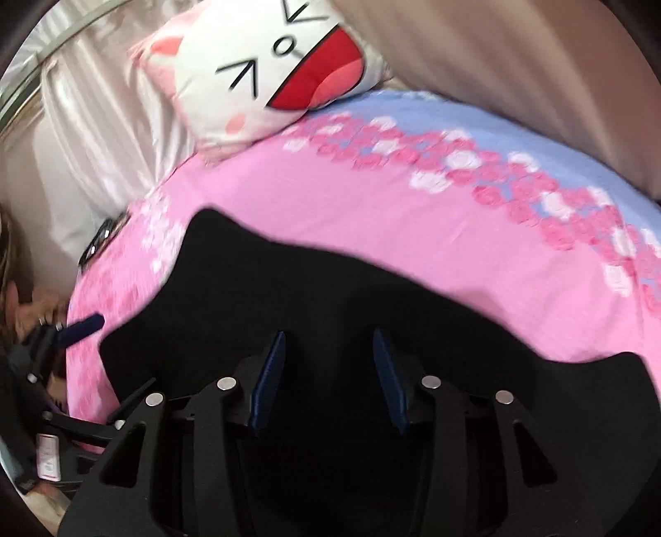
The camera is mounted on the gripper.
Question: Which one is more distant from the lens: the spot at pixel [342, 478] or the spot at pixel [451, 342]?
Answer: The spot at pixel [451, 342]

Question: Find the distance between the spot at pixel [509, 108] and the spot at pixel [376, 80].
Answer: 23.6 centimeters

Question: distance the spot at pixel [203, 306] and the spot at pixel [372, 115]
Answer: 33.8 centimeters

